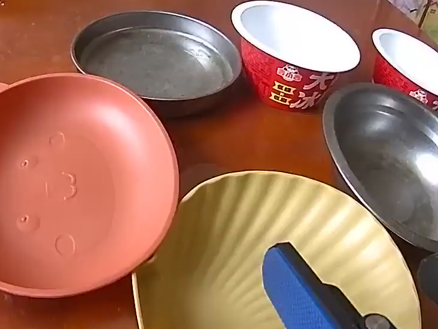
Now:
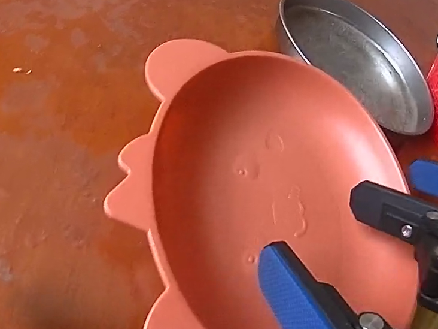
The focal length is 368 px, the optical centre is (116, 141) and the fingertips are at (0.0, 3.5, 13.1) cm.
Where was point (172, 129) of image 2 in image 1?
out of view
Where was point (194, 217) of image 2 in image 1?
out of view
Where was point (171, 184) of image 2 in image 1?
out of view
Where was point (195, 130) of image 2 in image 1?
out of view
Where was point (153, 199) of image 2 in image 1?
out of view
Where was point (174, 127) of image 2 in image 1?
out of view
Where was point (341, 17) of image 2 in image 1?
[157, 26]
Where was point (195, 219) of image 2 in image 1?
out of view
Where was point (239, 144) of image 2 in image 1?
[26, 146]
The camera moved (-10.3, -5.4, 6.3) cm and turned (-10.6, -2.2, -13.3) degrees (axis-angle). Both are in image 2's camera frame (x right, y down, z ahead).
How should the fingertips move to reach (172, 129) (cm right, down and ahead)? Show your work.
Same point in image 1: out of view, so can't triangulate
Depth by eye ≈ 14.8 cm
Right of the camera = (x − centre x) × depth / focal length = (172 − 116) × 14.8 / 368 = 2.3 cm
Down from the camera = (y − centre y) × depth / focal length = (129 − 141) × 14.8 / 368 = -0.5 cm
Offset = (right, down, depth) − fingertips = (2.3, -0.5, 14.8) − (0.0, 3.5, 13.1) = (2.3, -4.0, 1.7) cm
Would closing now pinch that exact spot? no
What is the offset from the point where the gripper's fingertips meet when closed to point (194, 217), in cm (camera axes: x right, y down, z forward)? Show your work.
Same point in image 1: out of view, so can't triangulate
Depth by eye ≈ 14.3 cm
Right of the camera = (x − centre x) × depth / focal length = (194 − 116) × 14.3 / 368 = 3.0 cm
Down from the camera = (y − centre y) × depth / focal length = (217 − 141) × 14.3 / 368 = 3.0 cm
Offset = (right, down, depth) − fingertips = (3.0, 3.0, 14.3) − (0.0, 3.5, 13.1) = (3.0, -0.5, 1.2) cm
Would closing now pinch that exact spot? maybe
